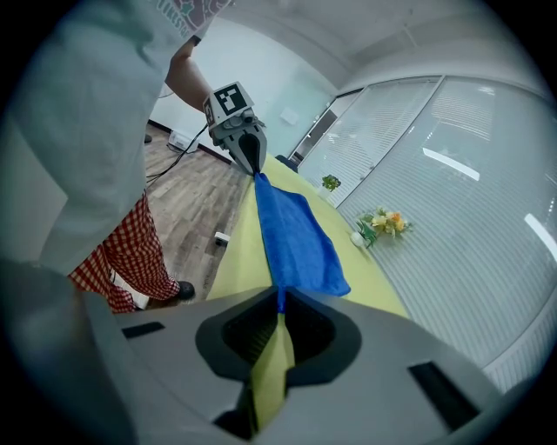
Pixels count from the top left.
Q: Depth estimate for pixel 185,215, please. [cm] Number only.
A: 98.5
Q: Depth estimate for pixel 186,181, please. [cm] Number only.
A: 127.0
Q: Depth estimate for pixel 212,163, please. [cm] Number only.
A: 197.0
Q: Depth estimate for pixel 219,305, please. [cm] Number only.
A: 6.7
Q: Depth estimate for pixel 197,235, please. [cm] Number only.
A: 94.8
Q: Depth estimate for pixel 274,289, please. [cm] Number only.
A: 10.0
